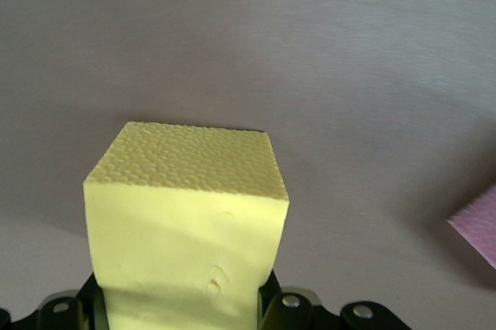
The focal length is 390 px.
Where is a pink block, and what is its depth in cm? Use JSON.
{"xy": [494, 224], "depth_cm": 16.5}
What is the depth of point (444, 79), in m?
0.16
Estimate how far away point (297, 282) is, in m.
0.20
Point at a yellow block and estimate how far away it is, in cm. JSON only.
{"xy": [187, 201], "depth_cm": 11.4}
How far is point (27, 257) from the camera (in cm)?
19.1
